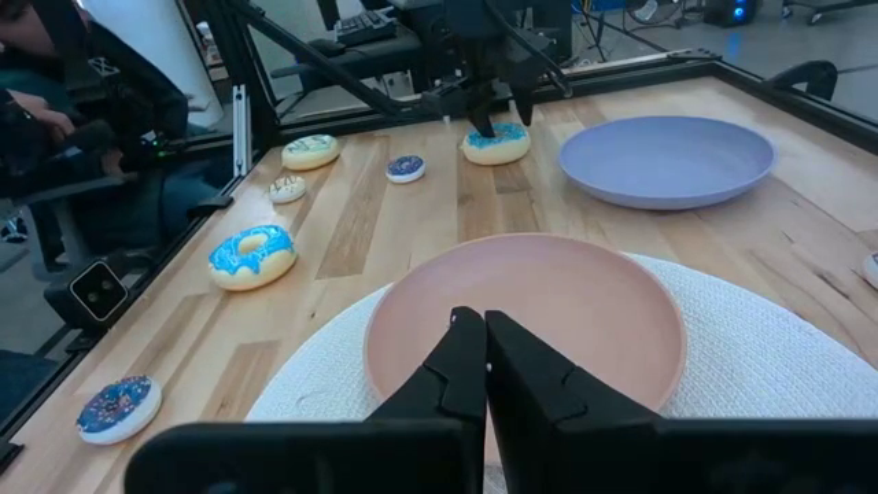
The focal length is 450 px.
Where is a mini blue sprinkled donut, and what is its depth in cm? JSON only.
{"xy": [254, 255], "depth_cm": 40.5}
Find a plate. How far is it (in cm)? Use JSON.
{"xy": [648, 162], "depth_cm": 47.5}
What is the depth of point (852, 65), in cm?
245.1
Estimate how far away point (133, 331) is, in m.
0.388
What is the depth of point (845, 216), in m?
0.352
